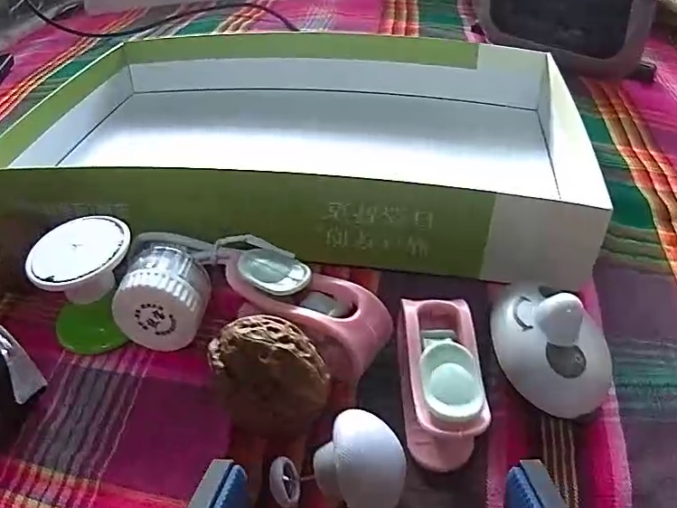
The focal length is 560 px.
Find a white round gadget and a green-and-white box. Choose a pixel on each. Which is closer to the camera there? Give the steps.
White round gadget: at (362, 465), depth ≈ 11.5 cm
Green-and-white box: at (367, 151), depth ≈ 23.8 cm
Comparison: 11.5 < 23.8
Answer: white round gadget
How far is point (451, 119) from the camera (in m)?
0.261
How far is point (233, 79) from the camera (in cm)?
28.2
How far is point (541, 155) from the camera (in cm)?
24.2
